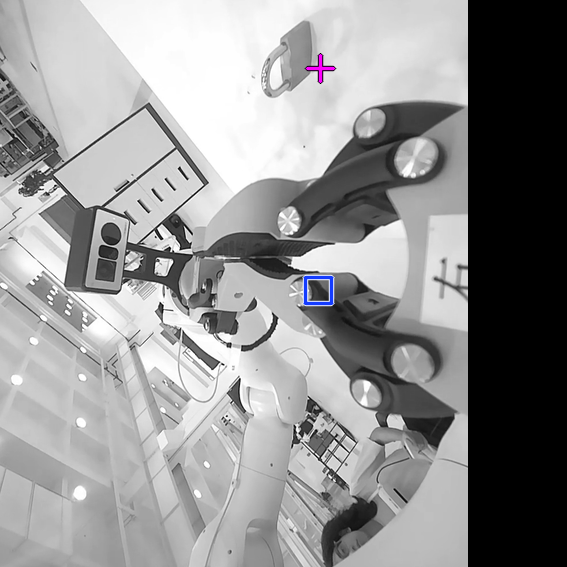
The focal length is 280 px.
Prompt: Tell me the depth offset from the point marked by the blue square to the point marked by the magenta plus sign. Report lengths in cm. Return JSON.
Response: {"answer_cm": 15.2}

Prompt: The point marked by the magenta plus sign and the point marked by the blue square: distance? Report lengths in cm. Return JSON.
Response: {"answer_cm": 25.5}

